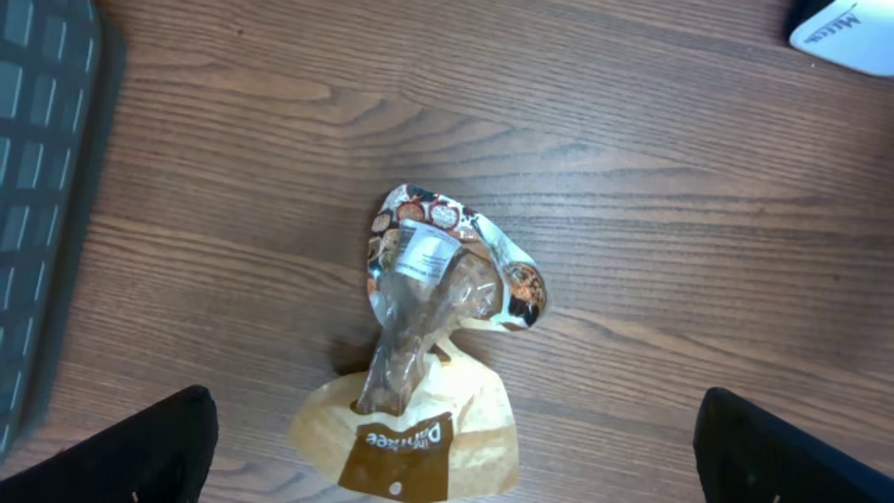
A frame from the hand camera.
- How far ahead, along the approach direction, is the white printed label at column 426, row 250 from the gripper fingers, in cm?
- 19.1 centimeters.
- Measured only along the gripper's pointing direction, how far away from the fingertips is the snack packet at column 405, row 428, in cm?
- 14.0 centimeters.
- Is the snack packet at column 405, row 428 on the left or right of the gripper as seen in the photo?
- Left.
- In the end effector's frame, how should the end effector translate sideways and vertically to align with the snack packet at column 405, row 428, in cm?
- Left: 2.7 centimeters and down: 15.6 centimeters.
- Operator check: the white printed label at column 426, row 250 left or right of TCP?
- Left.
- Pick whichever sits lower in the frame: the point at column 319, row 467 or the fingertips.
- The point at column 319, row 467.
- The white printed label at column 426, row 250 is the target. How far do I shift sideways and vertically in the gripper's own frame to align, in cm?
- Left: 1.4 centimeters and down: 5.4 centimeters.
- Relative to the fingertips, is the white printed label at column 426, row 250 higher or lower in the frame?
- Higher.
